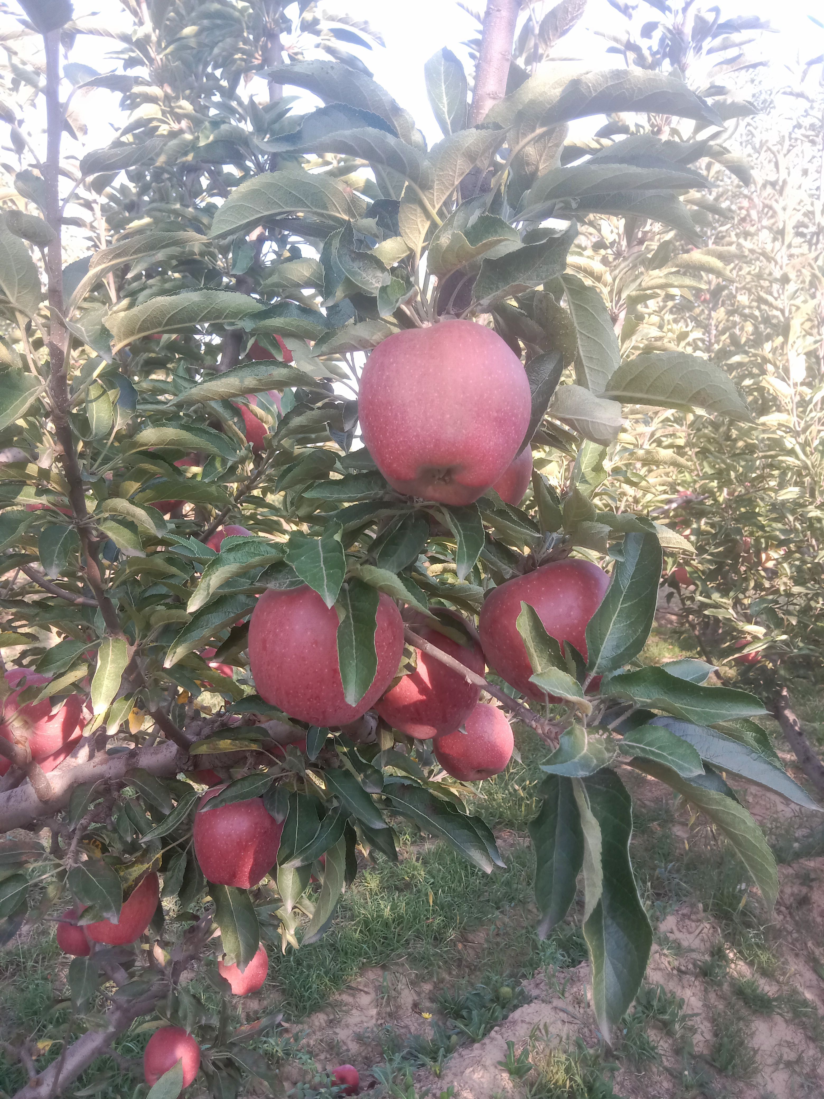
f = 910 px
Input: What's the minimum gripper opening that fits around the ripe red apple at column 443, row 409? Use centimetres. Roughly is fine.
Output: 8
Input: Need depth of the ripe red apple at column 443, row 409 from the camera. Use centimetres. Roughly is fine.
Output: 40
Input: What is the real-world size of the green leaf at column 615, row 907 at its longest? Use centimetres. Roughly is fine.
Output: 10
